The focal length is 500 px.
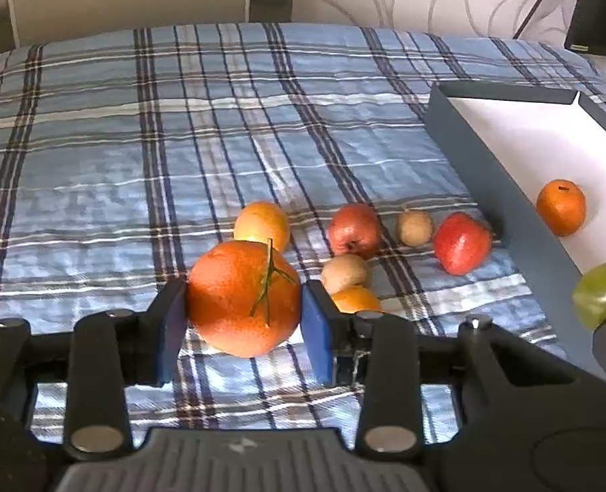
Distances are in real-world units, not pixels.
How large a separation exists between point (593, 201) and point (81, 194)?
37.9 cm

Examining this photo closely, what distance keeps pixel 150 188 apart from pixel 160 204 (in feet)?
0.058

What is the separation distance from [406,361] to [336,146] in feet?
0.957

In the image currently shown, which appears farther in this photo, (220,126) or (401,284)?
(220,126)

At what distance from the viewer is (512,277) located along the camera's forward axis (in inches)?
11.37

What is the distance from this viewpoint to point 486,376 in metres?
0.077

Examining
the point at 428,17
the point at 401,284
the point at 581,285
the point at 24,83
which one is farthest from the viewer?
the point at 428,17

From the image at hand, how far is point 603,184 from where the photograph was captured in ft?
1.208

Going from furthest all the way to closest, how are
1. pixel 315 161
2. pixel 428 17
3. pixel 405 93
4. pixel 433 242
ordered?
pixel 428 17
pixel 405 93
pixel 315 161
pixel 433 242

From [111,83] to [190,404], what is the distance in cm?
29.5

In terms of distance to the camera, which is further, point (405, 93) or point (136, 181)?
point (405, 93)

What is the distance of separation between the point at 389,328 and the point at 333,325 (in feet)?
0.048

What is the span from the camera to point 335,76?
44.1 cm

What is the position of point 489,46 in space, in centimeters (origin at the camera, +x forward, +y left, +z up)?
(53.6, -23.2, 23.0)

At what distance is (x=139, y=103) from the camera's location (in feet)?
1.220

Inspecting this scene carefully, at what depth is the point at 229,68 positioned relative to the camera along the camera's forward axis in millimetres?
420

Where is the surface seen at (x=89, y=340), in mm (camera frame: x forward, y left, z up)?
(88, 40, -19)

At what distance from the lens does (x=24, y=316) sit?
0.745 feet

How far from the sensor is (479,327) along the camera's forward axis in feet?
0.325

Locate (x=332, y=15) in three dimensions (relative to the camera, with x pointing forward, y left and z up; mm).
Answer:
(620, -45, 308)

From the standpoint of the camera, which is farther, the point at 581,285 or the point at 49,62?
the point at 49,62

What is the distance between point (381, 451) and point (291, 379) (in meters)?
0.169

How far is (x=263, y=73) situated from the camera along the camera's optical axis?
16.76 inches
